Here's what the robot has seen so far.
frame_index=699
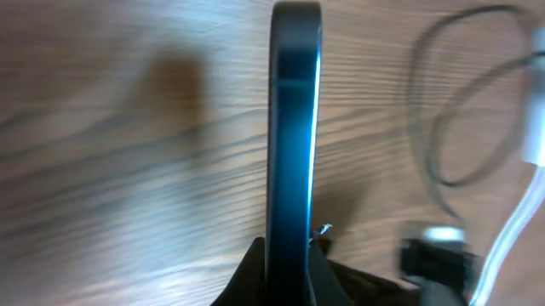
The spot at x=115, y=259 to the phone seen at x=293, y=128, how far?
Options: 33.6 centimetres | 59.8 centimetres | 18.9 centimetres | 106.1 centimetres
18.9 centimetres

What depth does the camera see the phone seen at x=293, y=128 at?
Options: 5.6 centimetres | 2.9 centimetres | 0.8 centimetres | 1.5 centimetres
5.6 centimetres

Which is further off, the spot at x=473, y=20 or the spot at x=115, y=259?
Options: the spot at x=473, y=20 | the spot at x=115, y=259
the spot at x=473, y=20

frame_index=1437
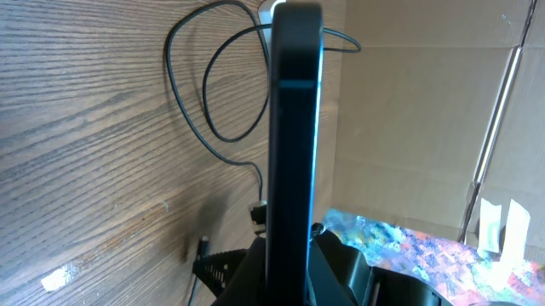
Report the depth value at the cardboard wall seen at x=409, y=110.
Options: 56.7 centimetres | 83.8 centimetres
83.8 centimetres

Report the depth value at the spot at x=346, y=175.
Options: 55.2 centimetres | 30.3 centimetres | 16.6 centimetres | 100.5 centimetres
100.5 centimetres

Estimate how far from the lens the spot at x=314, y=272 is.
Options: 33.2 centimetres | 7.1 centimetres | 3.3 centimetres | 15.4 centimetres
7.1 centimetres

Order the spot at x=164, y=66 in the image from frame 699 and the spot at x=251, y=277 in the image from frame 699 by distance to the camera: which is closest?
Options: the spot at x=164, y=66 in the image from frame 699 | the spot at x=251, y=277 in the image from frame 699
the spot at x=251, y=277 in the image from frame 699

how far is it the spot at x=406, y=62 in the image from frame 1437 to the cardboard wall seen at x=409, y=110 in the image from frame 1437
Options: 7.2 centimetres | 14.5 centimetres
14.5 centimetres

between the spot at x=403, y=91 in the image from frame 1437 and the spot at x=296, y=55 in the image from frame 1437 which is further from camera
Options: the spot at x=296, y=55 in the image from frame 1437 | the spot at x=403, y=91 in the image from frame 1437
the spot at x=403, y=91 in the image from frame 1437

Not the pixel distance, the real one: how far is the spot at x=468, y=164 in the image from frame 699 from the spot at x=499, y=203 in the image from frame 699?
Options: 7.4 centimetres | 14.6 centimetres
14.6 centimetres

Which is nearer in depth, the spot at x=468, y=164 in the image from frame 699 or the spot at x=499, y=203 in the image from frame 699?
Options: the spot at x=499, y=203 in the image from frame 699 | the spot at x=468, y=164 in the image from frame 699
the spot at x=468, y=164 in the image from frame 699

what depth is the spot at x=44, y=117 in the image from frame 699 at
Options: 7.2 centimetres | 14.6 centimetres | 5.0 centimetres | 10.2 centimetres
14.6 centimetres

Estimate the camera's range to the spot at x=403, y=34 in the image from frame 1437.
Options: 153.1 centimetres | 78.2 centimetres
78.2 centimetres

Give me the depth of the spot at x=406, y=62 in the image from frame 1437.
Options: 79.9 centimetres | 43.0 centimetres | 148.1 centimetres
79.9 centimetres

